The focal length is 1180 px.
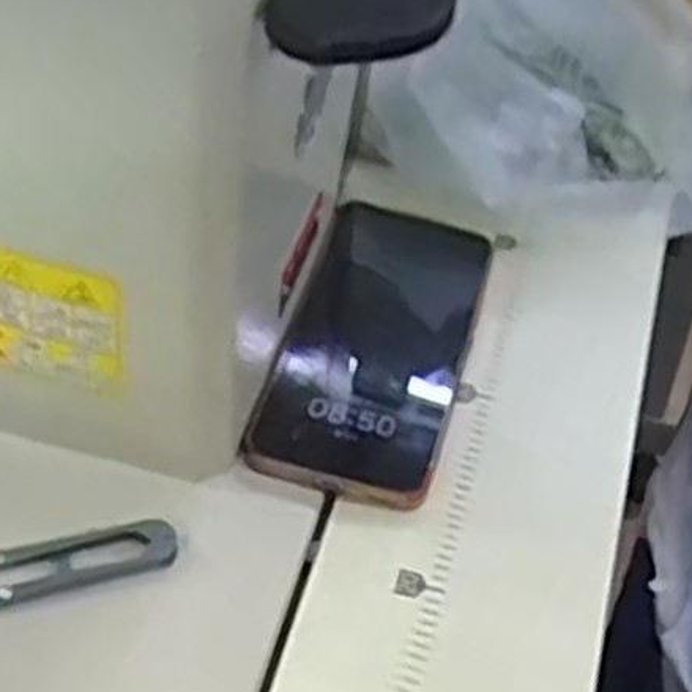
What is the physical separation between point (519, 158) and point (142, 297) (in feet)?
0.735

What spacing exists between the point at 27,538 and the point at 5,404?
0.051 meters

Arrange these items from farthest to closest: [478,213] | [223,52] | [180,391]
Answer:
[478,213] → [180,391] → [223,52]

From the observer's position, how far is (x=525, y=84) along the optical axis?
1.809 feet

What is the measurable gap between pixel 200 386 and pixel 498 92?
21.8 cm

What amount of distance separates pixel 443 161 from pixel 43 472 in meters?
0.225

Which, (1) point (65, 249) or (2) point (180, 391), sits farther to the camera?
(2) point (180, 391)

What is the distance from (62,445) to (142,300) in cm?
10.1

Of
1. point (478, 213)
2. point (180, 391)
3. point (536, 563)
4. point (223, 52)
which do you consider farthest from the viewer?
point (478, 213)

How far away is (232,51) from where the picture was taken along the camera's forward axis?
0.333 m

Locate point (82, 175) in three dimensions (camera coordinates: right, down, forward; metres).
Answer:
(-0.076, -0.049, 0.358)

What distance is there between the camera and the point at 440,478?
474 mm

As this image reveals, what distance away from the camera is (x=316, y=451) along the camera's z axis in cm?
47.4

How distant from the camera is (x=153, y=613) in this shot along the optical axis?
426mm

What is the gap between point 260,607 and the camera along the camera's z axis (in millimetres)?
437

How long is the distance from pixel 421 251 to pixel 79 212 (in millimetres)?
253

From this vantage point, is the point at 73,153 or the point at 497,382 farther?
the point at 497,382

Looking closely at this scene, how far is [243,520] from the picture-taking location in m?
0.458

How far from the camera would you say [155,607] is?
428 mm

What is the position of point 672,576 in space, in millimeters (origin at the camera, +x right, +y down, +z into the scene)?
(188, 132, 661)

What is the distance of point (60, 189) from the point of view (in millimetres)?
365

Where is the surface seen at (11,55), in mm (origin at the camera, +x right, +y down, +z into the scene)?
(-89, -77, 336)
